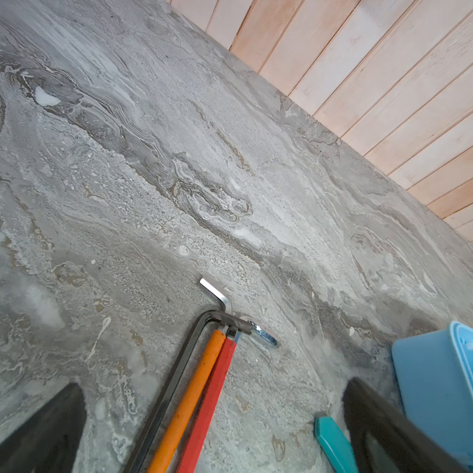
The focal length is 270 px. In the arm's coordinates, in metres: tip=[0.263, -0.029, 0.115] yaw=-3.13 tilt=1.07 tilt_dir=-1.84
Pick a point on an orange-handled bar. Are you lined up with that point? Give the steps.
Orange-handled bar: at (172, 437)
Spot straight below the gripper: (136, 405)
Error right in the picture ≈ 0.023 m
Error up in the picture ≈ -0.017 m
Picture right, in the arm's axes = (cos(yaw), sin(yaw)) = (cos(-3.13), sin(-3.13)) = (-1.000, -0.012)
Picture up, in the arm's axes = (-sin(yaw), cos(yaw)) = (0.012, -1.000)
Move = error right · picture right + error up · picture up = 0.023 · (-1.000, -0.012) + (-0.017) · (0.012, -1.000) = (-0.023, 0.017) m
Goal = tip + move = (0.263, -0.029) + (-0.023, 0.017) = (0.240, -0.012) m
Length of the move = √((-0.023)² + 0.017²) = 0.029 m
Lined up (within 0.02 m)? 0.029 ≥ 0.02, so no
